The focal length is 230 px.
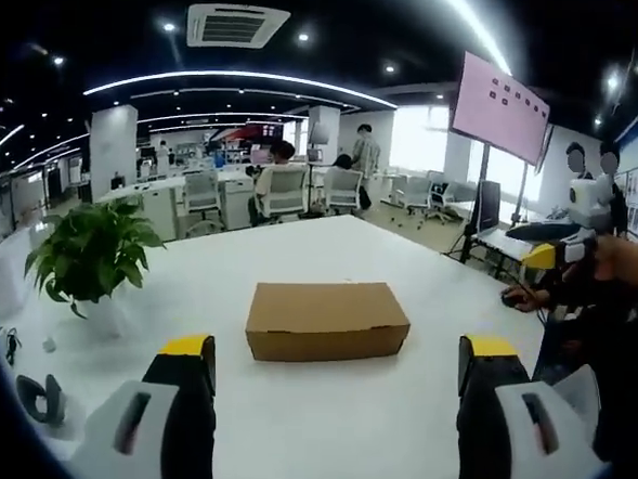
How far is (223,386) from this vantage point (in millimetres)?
320

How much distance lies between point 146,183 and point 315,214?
2.990 metres

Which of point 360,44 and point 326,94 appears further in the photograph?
point 326,94

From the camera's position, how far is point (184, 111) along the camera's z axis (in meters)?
4.779

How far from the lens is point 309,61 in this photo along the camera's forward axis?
3.028m

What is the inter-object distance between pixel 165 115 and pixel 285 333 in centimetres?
679.5

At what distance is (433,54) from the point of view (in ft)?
7.603

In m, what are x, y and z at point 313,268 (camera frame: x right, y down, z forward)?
(-0.018, 0.094, 0.748)

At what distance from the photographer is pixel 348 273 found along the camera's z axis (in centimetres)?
72.2

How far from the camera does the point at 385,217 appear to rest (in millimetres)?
4086

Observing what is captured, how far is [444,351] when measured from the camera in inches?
15.88

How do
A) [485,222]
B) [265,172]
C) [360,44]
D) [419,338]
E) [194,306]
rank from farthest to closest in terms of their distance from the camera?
[360,44]
[265,172]
[485,222]
[194,306]
[419,338]

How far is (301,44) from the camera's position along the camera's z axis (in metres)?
2.437

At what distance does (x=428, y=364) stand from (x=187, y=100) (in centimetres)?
652.3

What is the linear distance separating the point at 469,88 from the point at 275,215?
2124mm

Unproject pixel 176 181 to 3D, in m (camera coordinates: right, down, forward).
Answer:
(-2.117, -0.841, 2.815)

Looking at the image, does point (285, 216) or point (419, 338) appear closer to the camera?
point (419, 338)
